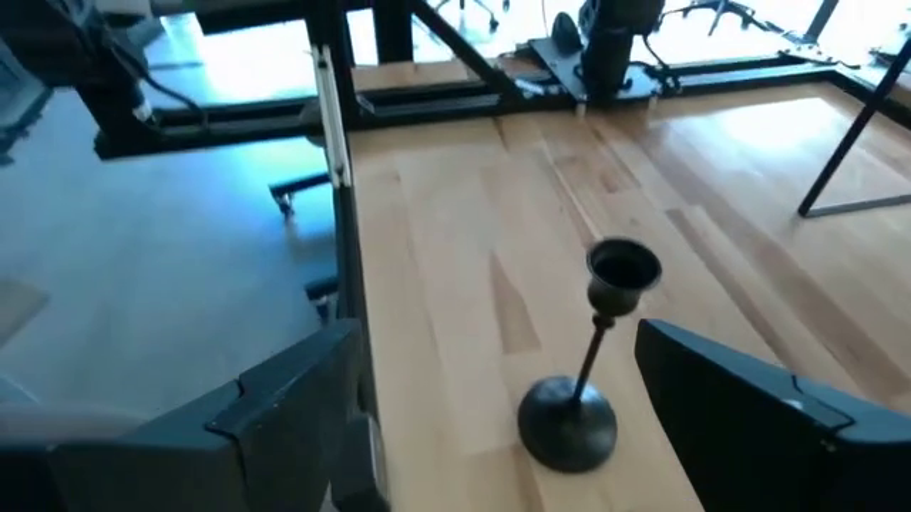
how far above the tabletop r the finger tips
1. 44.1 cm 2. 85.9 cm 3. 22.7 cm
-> 3.
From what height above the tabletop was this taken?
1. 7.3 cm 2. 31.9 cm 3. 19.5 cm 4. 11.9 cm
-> 2.
